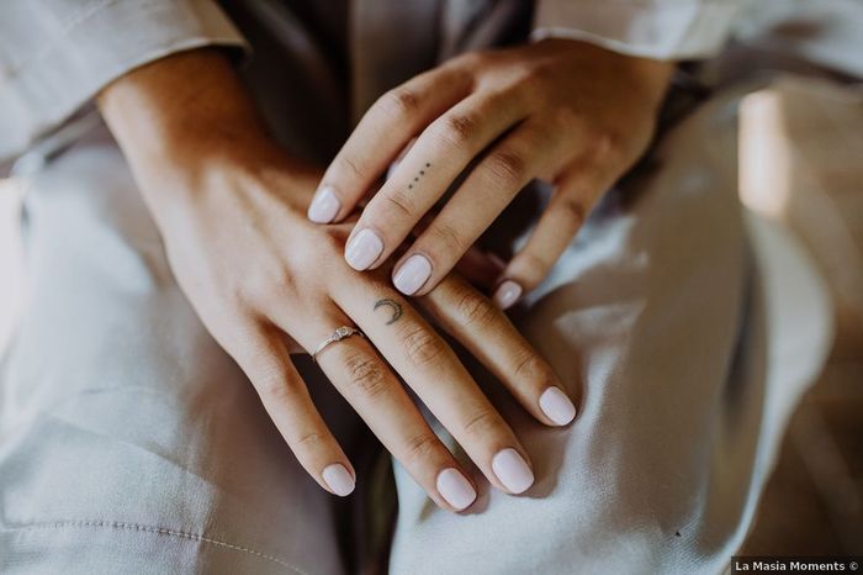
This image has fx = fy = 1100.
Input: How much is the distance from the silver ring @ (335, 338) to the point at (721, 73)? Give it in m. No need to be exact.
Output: approx. 0.28 m
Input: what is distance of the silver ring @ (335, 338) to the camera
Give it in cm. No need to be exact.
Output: approx. 39 cm
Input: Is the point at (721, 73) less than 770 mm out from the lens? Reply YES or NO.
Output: YES
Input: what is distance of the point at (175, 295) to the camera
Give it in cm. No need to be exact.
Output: approx. 43 cm
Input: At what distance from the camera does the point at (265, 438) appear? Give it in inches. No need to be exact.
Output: approx. 16 in
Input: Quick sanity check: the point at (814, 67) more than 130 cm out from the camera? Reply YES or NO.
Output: NO
